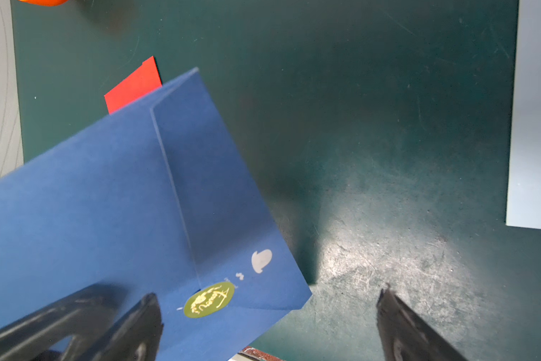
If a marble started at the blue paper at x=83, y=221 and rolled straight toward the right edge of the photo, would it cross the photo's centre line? Yes.
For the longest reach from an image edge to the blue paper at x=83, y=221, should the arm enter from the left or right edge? Right.
